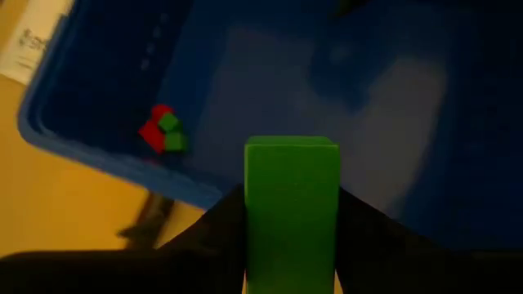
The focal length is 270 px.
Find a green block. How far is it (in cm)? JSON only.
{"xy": [169, 123], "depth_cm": 46.3}
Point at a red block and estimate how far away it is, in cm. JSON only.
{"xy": [149, 131], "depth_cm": 47.7}
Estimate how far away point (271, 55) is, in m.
0.488
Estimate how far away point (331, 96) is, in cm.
45.2
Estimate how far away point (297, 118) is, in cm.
45.6
